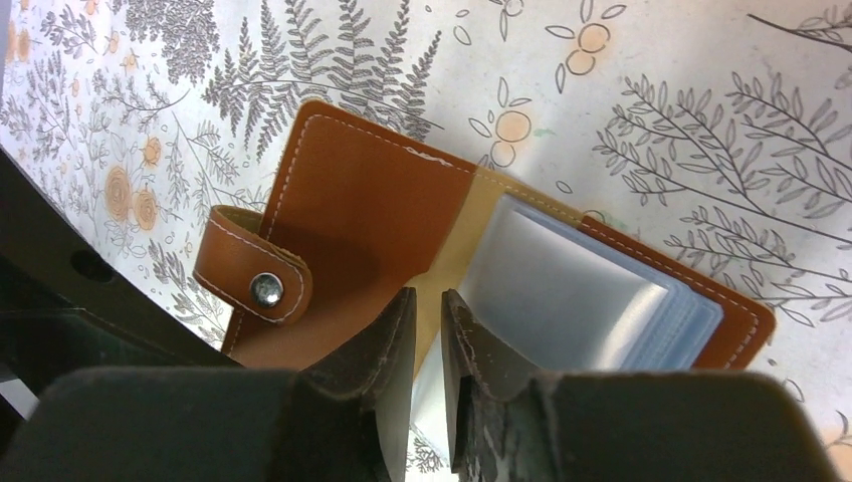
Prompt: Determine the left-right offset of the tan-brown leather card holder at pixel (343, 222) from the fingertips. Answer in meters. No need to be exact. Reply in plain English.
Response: The left/right displacement of the tan-brown leather card holder at pixel (343, 222) relative to the tool tip is 0.03 metres to the left.

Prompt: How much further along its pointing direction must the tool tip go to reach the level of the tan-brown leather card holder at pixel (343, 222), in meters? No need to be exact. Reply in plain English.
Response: Ignoring sideways offset, the tan-brown leather card holder at pixel (343, 222) is ahead of the fingertips along the gripper's pointing direction by 0.01 metres.

